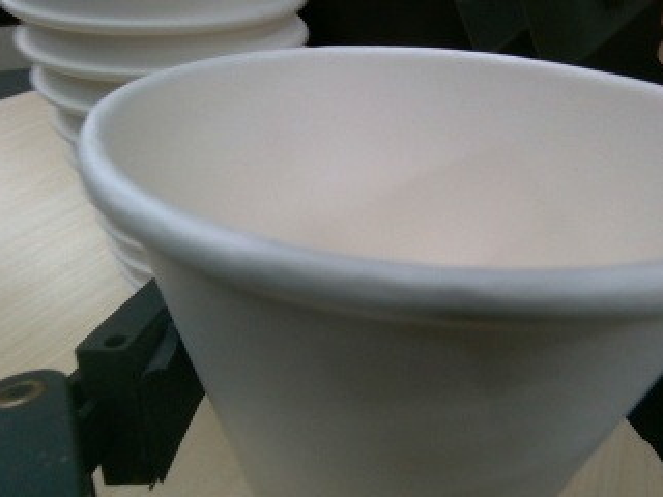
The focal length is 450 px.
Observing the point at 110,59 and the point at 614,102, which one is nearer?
the point at 614,102

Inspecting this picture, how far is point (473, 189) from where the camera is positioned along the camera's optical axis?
0.091 meters

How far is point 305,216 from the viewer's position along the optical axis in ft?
0.312

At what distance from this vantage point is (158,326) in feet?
0.246

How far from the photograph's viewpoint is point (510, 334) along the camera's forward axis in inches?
1.38

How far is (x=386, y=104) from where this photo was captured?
0.299 feet

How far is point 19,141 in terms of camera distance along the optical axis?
1.307ft

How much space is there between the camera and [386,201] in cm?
9.6

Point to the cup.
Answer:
[413, 208]

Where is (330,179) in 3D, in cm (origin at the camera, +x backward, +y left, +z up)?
(-9.4, 0.0, 1.4)

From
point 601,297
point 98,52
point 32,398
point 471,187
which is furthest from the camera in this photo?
point 98,52

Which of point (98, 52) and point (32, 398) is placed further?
point (98, 52)

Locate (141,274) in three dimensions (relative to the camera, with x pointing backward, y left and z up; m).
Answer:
(-0.180, 0.074, -0.010)

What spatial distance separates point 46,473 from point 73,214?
308 millimetres

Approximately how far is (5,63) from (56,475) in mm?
1635

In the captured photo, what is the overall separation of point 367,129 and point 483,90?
0.080ft

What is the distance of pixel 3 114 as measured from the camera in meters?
0.439
